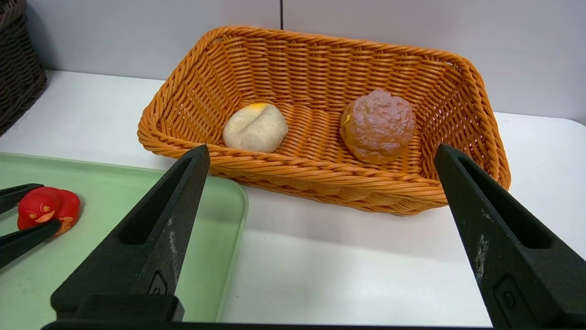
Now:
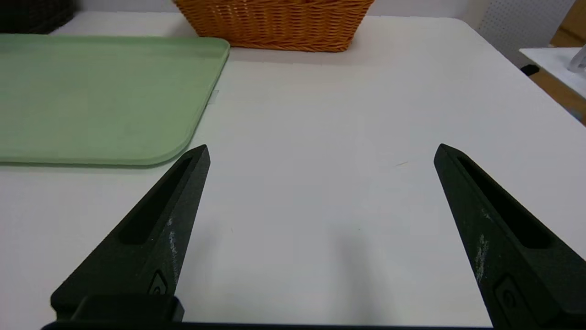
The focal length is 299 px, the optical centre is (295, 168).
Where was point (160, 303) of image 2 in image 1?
on the gripper
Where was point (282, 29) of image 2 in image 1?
[326, 193]
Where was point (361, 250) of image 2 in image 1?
out of view
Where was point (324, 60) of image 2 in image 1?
[382, 238]
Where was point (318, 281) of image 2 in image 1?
out of view
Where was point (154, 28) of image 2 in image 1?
hidden
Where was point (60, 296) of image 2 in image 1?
on the gripper
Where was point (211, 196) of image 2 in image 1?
out of view
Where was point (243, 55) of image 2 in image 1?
[266, 214]
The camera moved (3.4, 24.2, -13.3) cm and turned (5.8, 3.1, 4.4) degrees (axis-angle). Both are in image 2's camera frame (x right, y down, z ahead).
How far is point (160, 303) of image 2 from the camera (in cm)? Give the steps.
In image 1: it moves with the camera, so can't triangulate
Depth by eye: about 6.1 cm
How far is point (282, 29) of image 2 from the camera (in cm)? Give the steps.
In image 1: (326, 193)
Lens distortion: small
Without the rotation = (326, 193) rotated by (-5.8, -3.1, -4.4) degrees = (313, 222)
Parallax in y = 222 - 29 = 193 px
Pixels from centre = 222 - 168 = 54 px
Depth = (focal length * move down - pixels from centre * move ahead) / parallax = (299 * 24.2 - 54 * (-13.3)) / 193 = (7235.8 - (-718.2)) / 193 = 7954 / 193 = 41.2 cm
